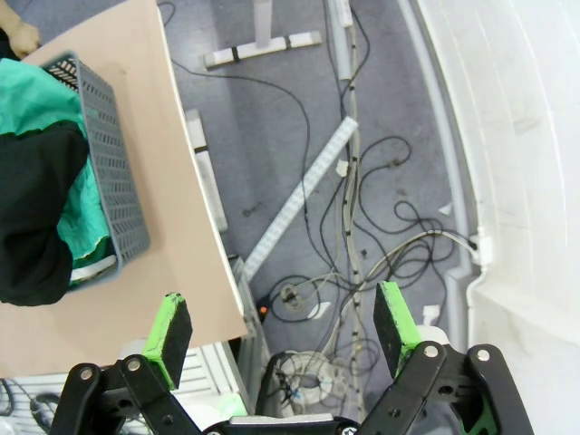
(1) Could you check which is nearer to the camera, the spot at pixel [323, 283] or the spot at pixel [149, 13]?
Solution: spot at pixel [149, 13]
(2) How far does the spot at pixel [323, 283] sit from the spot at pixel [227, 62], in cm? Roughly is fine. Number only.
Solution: 104
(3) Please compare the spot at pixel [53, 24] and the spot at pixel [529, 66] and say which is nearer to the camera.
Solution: spot at pixel [529, 66]
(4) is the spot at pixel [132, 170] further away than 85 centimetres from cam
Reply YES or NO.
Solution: NO
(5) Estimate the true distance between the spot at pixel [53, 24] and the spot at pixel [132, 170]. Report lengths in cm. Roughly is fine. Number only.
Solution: 161
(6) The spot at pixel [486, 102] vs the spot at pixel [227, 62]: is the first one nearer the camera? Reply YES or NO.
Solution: YES
